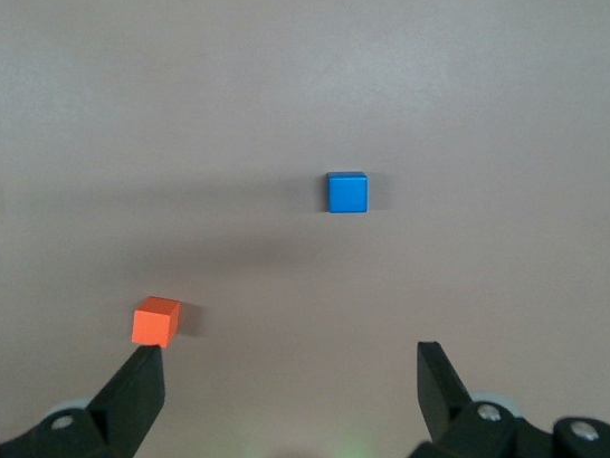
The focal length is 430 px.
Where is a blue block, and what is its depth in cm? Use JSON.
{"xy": [348, 193], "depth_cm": 56.7}
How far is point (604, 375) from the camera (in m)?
0.663
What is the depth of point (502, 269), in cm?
63.4
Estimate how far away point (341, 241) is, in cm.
62.6
